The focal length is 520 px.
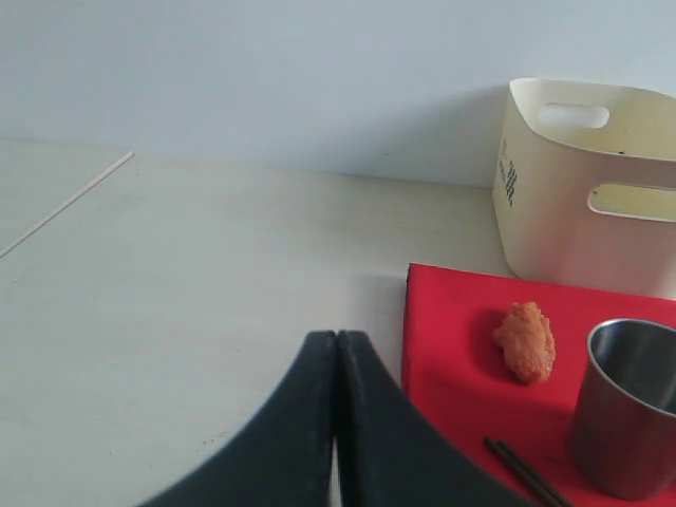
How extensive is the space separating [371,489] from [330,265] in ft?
1.478

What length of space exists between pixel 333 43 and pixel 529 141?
27.7 cm

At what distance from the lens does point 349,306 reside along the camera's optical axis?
1.499 ft

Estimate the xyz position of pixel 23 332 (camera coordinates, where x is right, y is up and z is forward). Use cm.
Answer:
(-24.5, -8.0, 41.2)

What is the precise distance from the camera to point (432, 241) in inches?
22.27

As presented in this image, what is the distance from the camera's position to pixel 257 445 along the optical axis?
7.2 cm

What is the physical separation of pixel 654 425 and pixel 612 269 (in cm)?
22.1

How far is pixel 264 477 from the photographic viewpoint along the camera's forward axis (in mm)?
63

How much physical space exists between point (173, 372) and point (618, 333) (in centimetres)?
30.2

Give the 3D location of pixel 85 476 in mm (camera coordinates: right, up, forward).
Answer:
(-148, -146, 310)

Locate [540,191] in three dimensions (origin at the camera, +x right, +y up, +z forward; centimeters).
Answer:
(18.1, 3.4, 46.3)

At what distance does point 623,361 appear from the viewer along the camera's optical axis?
12.95 inches

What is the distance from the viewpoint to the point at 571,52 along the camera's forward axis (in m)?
0.600

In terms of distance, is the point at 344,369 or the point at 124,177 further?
the point at 124,177

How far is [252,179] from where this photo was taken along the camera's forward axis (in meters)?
0.677

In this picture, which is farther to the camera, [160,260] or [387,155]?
[387,155]

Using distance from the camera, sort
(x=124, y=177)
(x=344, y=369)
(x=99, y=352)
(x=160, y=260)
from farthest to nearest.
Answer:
(x=124, y=177) → (x=160, y=260) → (x=99, y=352) → (x=344, y=369)

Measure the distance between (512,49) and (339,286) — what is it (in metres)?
0.352

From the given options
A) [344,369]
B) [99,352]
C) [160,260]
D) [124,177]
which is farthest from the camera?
[124,177]

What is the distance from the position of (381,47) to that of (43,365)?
0.478 meters

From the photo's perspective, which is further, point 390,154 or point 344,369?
point 390,154

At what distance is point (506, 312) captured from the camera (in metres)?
0.440

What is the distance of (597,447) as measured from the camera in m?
0.298
